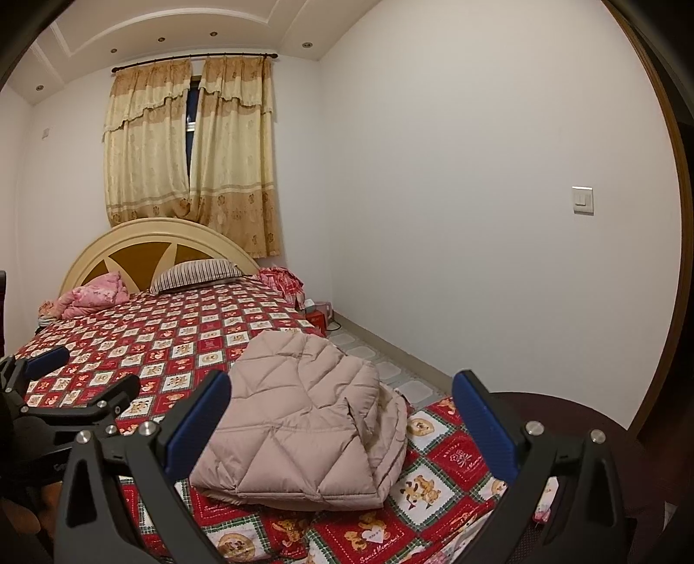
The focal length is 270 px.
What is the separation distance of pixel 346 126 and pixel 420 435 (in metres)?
1.912

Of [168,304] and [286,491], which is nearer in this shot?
[286,491]

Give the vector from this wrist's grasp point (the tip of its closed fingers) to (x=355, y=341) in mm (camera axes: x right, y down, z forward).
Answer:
(125, 295, 1856)

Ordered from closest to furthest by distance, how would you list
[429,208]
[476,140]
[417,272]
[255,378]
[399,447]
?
[399,447], [255,378], [476,140], [429,208], [417,272]

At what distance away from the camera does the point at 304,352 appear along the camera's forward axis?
0.421 metres

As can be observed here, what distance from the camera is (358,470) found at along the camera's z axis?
8.71 inches

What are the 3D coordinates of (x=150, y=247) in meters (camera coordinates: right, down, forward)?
(-1.340, -0.356, 1.535)

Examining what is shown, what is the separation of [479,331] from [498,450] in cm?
114.9

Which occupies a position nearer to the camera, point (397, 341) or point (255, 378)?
point (255, 378)

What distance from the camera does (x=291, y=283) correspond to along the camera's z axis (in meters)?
1.792

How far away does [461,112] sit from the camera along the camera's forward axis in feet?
2.791

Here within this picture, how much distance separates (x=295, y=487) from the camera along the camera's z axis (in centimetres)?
20.7

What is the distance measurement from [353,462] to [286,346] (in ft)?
0.786

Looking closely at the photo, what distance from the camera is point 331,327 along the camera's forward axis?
2256 mm

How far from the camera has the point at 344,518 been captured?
22.8 centimetres

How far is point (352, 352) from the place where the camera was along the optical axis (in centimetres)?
182.0

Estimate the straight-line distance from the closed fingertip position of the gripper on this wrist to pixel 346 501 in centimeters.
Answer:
18.0

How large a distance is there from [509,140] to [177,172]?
2.014 meters

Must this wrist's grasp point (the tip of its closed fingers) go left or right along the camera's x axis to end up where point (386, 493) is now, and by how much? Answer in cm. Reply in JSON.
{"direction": "right", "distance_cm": 4.9}

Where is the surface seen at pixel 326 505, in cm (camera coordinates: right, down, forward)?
(-1.2, 21.1, 21.0)

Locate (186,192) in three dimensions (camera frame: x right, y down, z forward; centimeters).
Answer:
(-109.9, -75.8, 159.1)

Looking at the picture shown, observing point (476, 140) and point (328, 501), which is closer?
point (328, 501)

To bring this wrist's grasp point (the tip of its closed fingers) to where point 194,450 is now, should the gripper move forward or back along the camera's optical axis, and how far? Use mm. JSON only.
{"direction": "back", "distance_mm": 57}

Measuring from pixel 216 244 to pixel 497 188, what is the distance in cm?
176.1

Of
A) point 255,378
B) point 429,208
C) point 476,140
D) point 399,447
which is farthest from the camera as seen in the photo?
point 429,208

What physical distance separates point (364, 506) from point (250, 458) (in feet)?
0.430

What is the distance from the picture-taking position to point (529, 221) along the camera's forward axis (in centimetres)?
74.9
